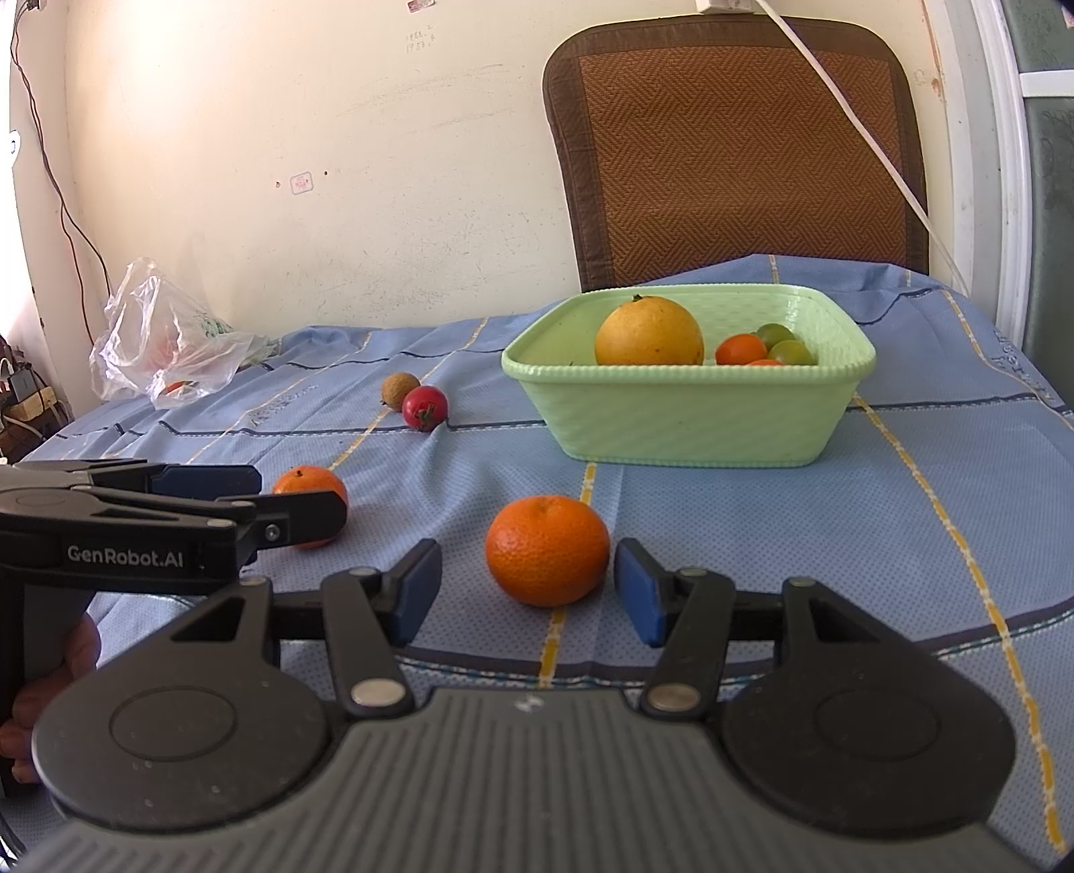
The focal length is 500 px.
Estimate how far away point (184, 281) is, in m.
0.625
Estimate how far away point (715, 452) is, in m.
0.208
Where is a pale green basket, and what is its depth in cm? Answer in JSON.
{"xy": [672, 416], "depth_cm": 20.1}
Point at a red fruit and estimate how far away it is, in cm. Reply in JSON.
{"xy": [427, 404], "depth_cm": 29.2}
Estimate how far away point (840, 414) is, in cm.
18.1
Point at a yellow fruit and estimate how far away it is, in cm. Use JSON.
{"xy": [646, 328], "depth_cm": 25.7}
